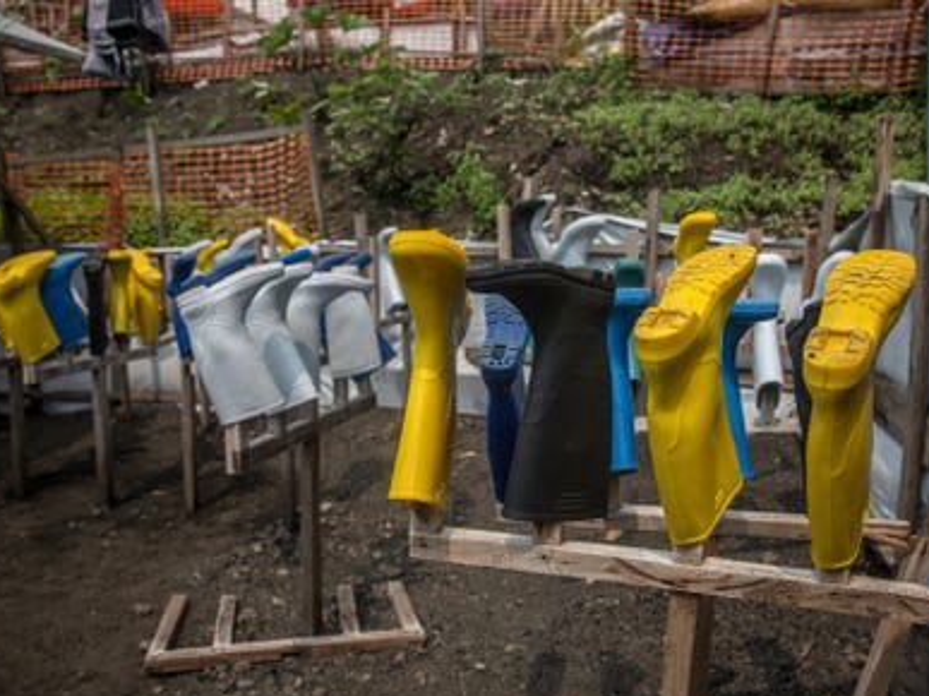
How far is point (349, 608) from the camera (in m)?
4.008
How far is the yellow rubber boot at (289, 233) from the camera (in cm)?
537.5
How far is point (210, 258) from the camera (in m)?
5.094
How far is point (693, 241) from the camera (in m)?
2.881
